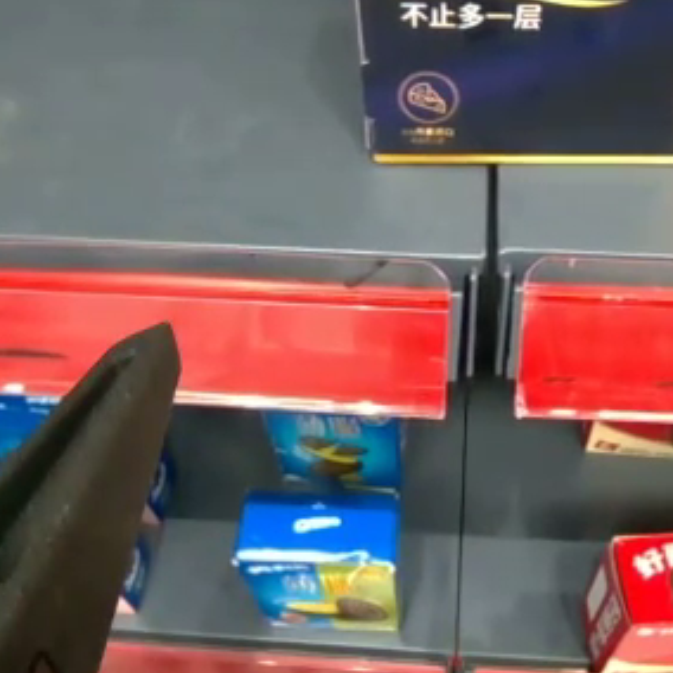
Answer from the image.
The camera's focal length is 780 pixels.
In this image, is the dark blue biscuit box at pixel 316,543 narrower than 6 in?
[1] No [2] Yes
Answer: 2
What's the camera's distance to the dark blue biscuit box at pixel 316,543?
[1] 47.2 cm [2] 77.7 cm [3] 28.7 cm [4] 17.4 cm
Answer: 1
